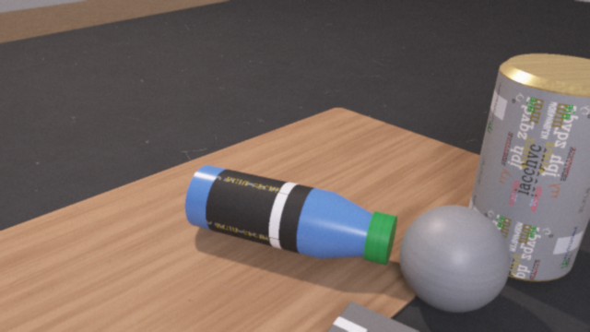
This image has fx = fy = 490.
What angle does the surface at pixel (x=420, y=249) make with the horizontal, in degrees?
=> around 62 degrees
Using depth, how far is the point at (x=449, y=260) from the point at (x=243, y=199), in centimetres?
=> around 12.5 centimeters
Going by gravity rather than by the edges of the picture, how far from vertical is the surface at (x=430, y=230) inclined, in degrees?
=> around 51 degrees
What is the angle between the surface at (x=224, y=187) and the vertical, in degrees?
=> around 58 degrees
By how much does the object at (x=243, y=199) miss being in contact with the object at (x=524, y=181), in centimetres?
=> around 4.7 centimeters
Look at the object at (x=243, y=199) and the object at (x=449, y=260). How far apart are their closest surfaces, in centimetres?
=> around 0.7 centimeters
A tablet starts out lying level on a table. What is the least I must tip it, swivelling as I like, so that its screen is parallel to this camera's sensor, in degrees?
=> around 62 degrees
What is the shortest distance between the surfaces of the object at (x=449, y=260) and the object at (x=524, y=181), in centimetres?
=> around 1.1 centimeters
